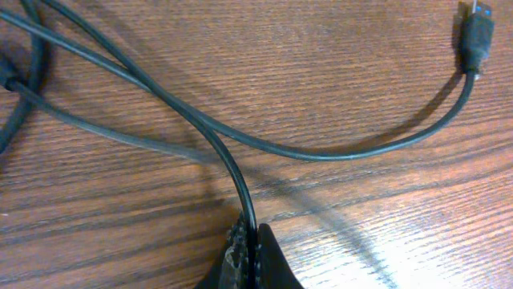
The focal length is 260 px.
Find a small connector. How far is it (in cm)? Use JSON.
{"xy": [478, 23], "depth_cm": 15.4}
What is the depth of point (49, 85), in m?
0.10
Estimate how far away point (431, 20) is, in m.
0.15
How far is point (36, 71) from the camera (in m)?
0.10
